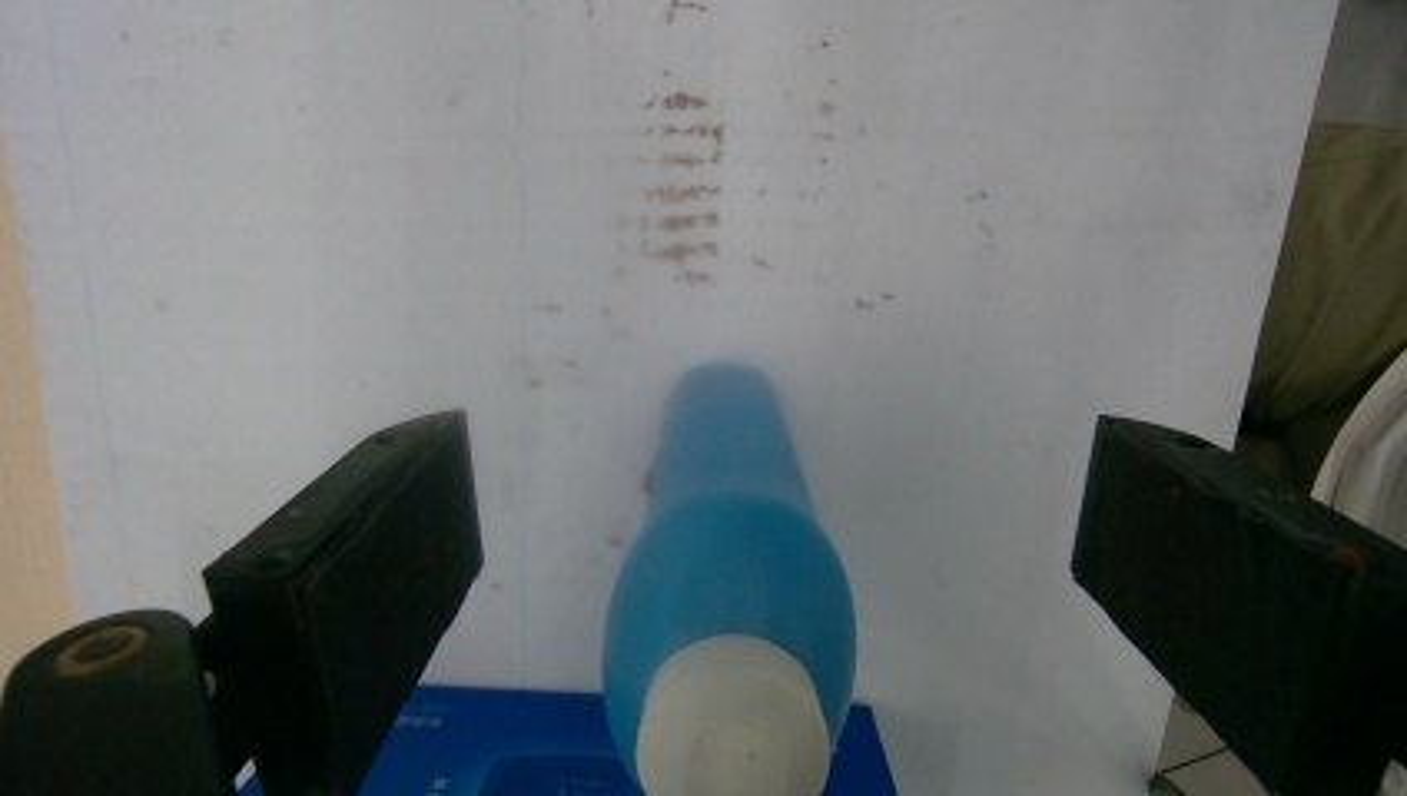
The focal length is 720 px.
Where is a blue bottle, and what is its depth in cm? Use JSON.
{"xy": [731, 621], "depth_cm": 13.1}
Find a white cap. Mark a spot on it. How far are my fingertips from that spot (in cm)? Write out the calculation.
Where the fingertips would meet: pixel (764, 447), depth ≈ 11.4 cm
White cap: pixel (735, 737), depth ≈ 11.1 cm
Ahead = object depth - fingertip depth = 11.1 - 11.4 = -0.3 cm
Right of the fingertips ≈ -0.5 cm
Down from the fingertips ≈ 4.5 cm
Straight-line distance = √(ahead² + right² + down²) = √((-0.3)² + (-0.5)² + 4.5²) = 4.5 cm
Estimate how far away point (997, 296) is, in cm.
28.9
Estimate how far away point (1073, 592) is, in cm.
31.8
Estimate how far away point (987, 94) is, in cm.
27.4
